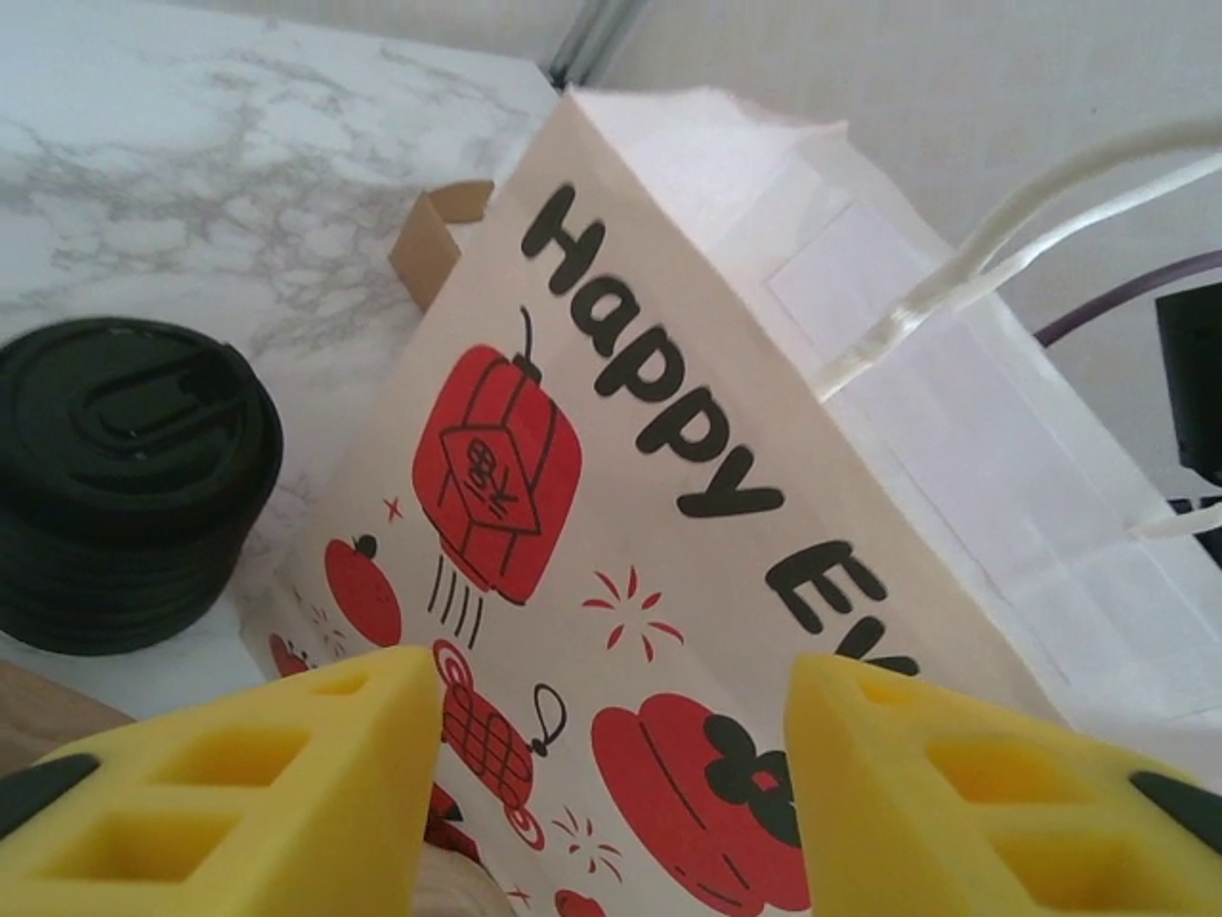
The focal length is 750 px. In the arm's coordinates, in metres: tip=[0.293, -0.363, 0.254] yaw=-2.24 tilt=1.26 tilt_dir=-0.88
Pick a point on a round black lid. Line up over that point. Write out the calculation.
Round black lid: at (138, 425)
Going straight down, the gripper lands at: (236, 910)
Gap right in the picture ≈ -0.081 m
Gap up in the picture ≈ 0.108 m
Picture right, in the arm's axes = (cos(yaw), sin(yaw)) = (cos(-2.24), sin(-2.24)) = (-0.620, -0.784)
Picture up, in the arm's axes = (-sin(yaw), cos(yaw)) = (0.784, -0.620)
Move = gap right × picture right + gap up × picture up = -0.081 × (-0.620, -0.784) + 0.108 × (0.784, -0.620) = (0.135, -0.003) m
New position = tip + move = (0.293, -0.363) + (0.135, -0.003) = (0.428, -0.366) m
Length of the move = √(0.135² + (-0.003)²) = 0.135 m
Lined up to begin with (within 0.02 m)? 0.135 ≥ 0.02, so no
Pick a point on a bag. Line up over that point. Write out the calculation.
Bag: at (631, 486)
Going straight down, the gripper lands at: (236, 910)
Gap right in the picture ≈ 0.019 m
Gap up in the picture ≈ 0.056 m
Picture right, in the arm's axes = (cos(yaw), sin(yaw)) = (cos(-2.24), sin(-2.24)) = (-0.620, -0.784)
Picture up, in the arm's axes = (-sin(yaw), cos(yaw)) = (0.784, -0.620)
Move = gap right × picture right + gap up × picture up = 0.019 × (-0.620, -0.784) + 0.056 × (0.784, -0.620) = (0.032, -0.050) m
New position = tip + move = (0.293, -0.363) + (0.032, -0.050) = (0.325, -0.413) m
Length of the move = √(0.032² + (-0.050)²) = 0.059 m
Lined up to begin with (within 0.02 m)? 0.059 ≥ 0.02, so no
